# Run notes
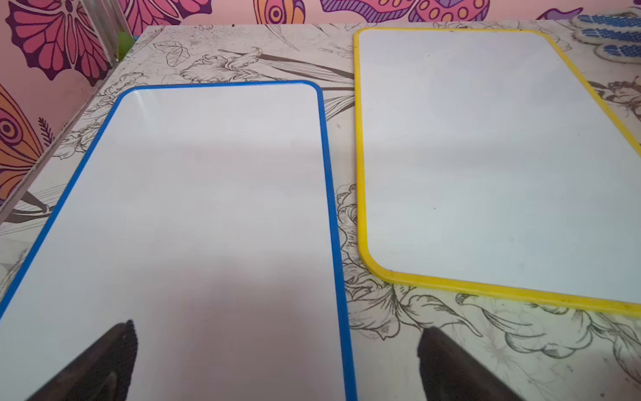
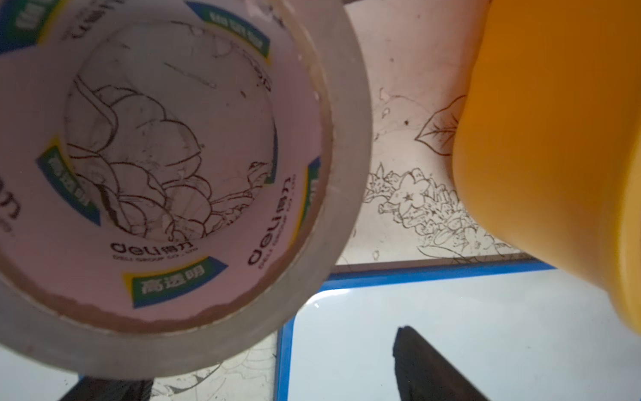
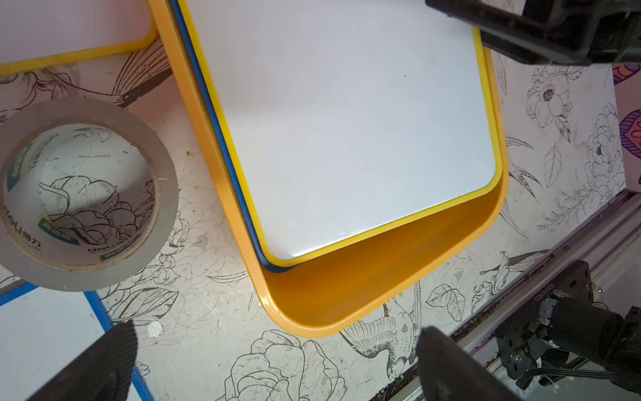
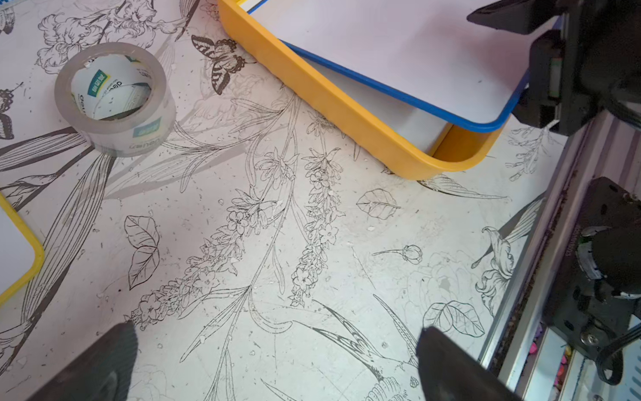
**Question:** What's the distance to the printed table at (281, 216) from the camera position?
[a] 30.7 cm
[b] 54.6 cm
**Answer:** a

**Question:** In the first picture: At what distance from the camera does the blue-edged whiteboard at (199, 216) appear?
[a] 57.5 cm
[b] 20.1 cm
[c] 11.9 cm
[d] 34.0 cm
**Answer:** b

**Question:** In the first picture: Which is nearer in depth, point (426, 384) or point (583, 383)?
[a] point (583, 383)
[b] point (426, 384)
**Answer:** b

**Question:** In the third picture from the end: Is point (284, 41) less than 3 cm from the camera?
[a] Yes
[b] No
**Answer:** b

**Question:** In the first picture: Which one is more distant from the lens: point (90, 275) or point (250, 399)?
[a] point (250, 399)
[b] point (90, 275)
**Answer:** b

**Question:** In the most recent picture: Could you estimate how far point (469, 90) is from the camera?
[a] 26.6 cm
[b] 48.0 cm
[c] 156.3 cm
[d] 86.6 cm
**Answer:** a

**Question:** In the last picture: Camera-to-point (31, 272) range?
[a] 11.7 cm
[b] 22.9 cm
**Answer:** b

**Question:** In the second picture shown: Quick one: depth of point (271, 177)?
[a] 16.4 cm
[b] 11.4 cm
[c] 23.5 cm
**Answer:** b

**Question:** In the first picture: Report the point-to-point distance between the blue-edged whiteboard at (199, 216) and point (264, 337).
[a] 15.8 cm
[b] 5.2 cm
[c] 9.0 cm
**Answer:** c

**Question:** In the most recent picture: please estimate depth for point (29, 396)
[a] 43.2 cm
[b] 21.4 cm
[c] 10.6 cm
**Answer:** b

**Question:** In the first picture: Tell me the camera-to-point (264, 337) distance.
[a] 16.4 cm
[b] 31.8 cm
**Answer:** a

